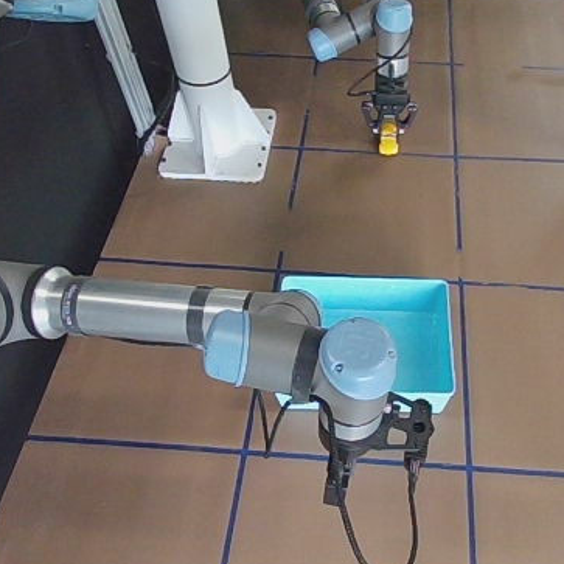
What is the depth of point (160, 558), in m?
0.924
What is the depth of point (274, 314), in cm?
61.4
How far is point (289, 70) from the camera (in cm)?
167.9
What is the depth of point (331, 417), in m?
0.619
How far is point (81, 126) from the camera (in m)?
1.325
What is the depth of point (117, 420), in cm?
105.8
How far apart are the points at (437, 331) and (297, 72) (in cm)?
94.3
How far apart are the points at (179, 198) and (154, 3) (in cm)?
42.3
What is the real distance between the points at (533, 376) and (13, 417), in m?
1.039
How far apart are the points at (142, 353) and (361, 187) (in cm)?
63.6
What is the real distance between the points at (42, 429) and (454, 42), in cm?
152.5
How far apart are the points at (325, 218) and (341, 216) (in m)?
0.037
